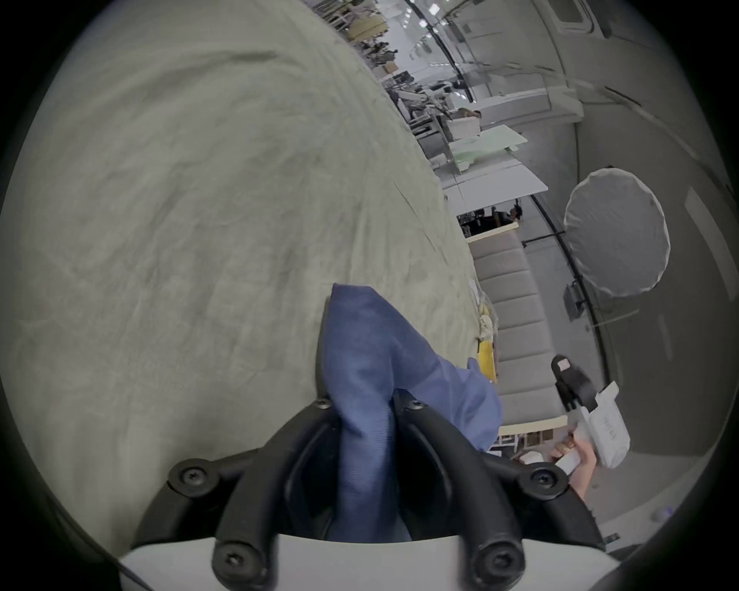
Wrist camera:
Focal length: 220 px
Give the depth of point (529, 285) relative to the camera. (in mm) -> 988 millimetres.
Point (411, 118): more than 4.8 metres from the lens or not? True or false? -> False.
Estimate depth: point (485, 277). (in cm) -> 116.4 centimetres.
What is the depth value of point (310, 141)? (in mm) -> 122 millimetres.
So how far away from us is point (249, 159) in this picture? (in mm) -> 78 millimetres.
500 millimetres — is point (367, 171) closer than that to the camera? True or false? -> True.
